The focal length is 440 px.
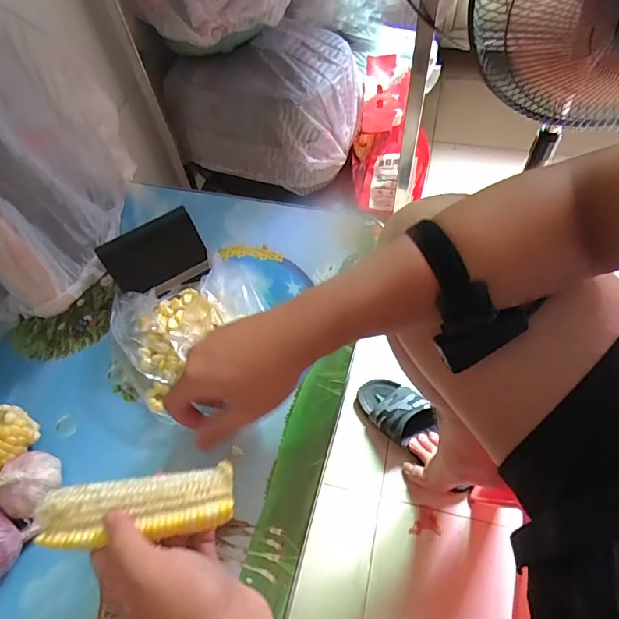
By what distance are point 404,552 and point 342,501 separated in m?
0.134

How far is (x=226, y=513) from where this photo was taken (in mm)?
300

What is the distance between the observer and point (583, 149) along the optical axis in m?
0.689

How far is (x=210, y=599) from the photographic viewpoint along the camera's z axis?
0.246 metres

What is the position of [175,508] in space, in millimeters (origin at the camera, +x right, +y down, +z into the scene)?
(-91, 135, 298)

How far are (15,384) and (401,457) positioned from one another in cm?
65.8

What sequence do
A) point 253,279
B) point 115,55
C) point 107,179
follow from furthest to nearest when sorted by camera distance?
point 115,55 > point 107,179 > point 253,279

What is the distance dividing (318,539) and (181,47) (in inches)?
36.22

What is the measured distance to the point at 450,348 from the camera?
0.348 meters

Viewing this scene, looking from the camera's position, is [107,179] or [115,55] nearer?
[107,179]

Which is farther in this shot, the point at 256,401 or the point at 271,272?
the point at 271,272

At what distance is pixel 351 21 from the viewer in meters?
1.053

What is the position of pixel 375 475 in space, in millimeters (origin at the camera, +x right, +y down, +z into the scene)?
(126, 316, 837)

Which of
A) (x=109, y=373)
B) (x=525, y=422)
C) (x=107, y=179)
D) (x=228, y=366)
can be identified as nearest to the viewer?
(x=228, y=366)

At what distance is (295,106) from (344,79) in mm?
148

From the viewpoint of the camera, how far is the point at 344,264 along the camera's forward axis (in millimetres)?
493

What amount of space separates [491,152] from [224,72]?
3.202 ft

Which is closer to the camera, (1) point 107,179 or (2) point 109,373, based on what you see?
(2) point 109,373

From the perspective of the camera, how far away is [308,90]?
779 mm

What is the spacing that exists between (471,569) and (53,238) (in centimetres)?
80.8

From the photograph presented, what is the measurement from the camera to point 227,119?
2.604 ft

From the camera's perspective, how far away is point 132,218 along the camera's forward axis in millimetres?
568

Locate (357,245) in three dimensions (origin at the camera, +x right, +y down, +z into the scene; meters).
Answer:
(0.055, -0.074, 0.505)
